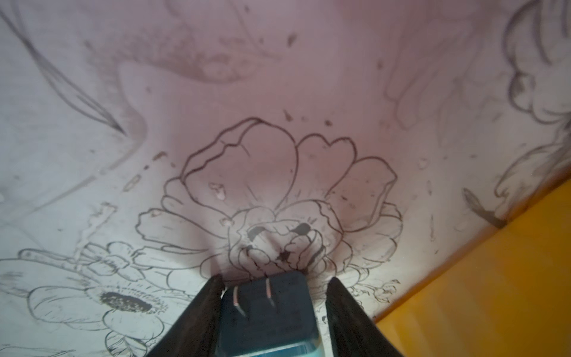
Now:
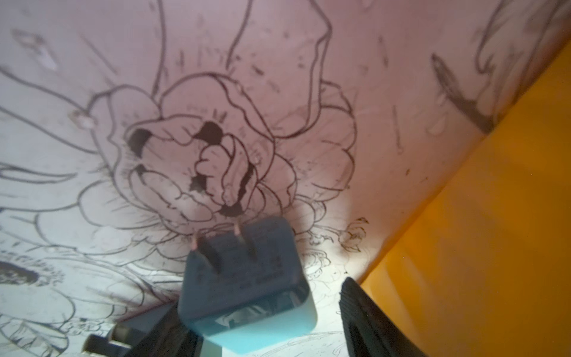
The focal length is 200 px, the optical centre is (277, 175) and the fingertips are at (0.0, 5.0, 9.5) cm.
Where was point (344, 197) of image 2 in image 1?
[385, 266]
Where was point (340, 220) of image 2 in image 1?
[377, 281]
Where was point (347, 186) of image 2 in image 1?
[388, 260]
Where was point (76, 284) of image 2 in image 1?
[173, 314]
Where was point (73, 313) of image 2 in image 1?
[160, 333]
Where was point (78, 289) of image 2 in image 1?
[173, 317]
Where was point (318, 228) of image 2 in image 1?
[360, 285]
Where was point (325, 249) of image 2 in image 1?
[361, 299]
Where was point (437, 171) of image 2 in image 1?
[458, 251]
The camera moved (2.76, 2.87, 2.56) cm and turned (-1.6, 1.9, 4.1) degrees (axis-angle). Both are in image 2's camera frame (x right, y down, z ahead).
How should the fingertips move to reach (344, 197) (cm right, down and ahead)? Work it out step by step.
Same point in image 1: (385, 266)
Lens distortion: small, but non-square pixels can throw off triangulation
Estimated depth ≈ 8.0 cm
Right of the camera = (x − centre x) × depth / focal length = (344 − 277) × 8.0 / 200 = 2.7 cm
Down from the camera = (y − centre y) × depth / focal length = (197 − 175) × 8.0 / 200 = 0.9 cm
From the fingertips = (right, down, depth) − fingertips = (2.7, 0.9, 8.0) − (0.0, 5.0, 9.5) = (2.7, -4.1, -1.5) cm
Is that point where the fingertips would close? no
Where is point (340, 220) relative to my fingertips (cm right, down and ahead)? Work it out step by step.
Same point in image 1: (377, 281)
Lens distortion: small, but non-square pixels can throw off triangulation
Estimated depth ≈ 8.7 cm
Right of the camera = (x − centre x) × depth / focal length = (340 − 277) × 8.7 / 200 = 2.7 cm
Down from the camera = (y − centre y) × depth / focal length = (220 − 175) × 8.7 / 200 = 2.0 cm
From the fingertips = (right, down, depth) − fingertips = (2.7, 2.0, 8.7) − (0.0, 5.0, 9.5) = (2.7, -3.0, -0.8) cm
Is that point where the fingertips would close? no
